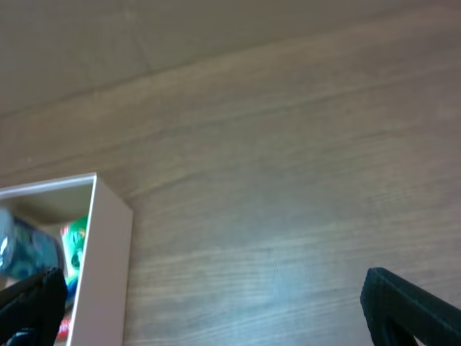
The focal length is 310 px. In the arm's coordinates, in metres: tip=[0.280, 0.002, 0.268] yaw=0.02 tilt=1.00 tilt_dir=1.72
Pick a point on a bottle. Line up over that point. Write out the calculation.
Bottle: at (12, 250)
Going straight down, the gripper lands at: (263, 341)
Error right in the image ≈ -0.264 m
Error up in the image ≈ 0.085 m
Image right, in the arm's axes = (cos(yaw), sin(yaw)) = (cos(0.02), sin(0.02)) = (1.000, 0.020)
Image up, in the arm's axes = (-sin(yaw), cos(yaw)) = (-0.020, 1.000)
Move = error right × image right + error up × image up = -0.264 × (1.000, 0.020) + 0.085 × (-0.020, 1.000) = (-0.266, 0.080) m
New position = tip + move = (0.280, 0.002) + (-0.266, 0.080) = (0.014, 0.082) m
Length of the move = √((-0.266)² + 0.080²) = 0.278 m
Lined up before moving (within 0.02 m)? 0.278 ≥ 0.02, so no
